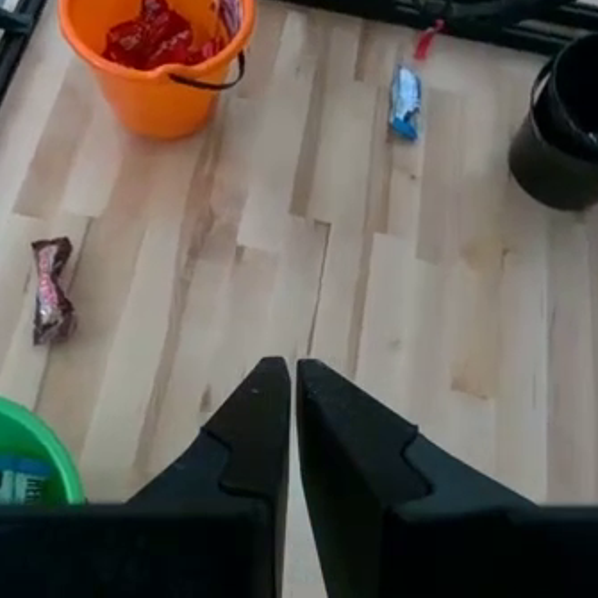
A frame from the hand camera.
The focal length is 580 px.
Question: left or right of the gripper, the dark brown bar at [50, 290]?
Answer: left

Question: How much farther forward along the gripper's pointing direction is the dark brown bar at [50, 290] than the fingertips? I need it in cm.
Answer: 37.2

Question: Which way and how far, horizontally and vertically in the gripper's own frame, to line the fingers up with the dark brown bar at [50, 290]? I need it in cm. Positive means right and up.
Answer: [-17.6, -12.2]

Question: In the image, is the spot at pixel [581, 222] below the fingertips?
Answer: no

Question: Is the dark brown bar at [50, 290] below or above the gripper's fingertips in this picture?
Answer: above

